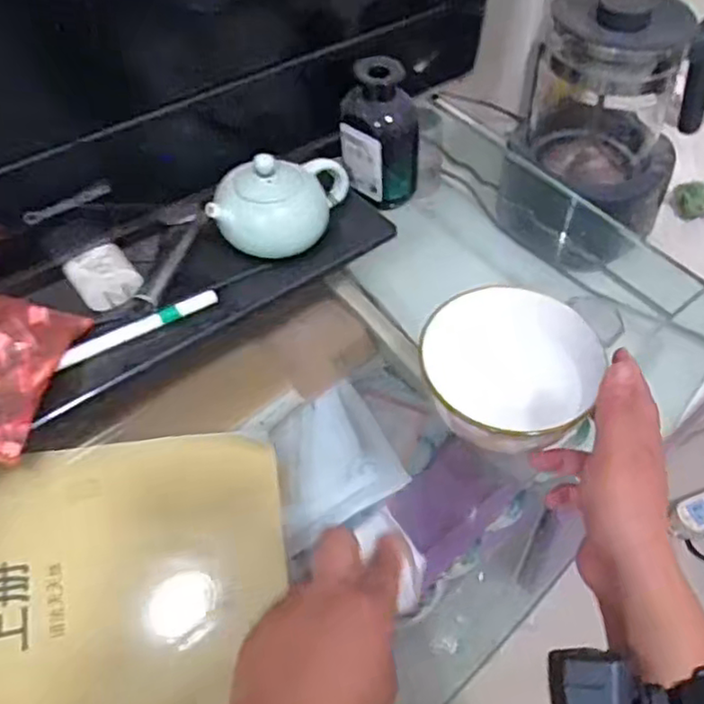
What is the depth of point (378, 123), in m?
0.512
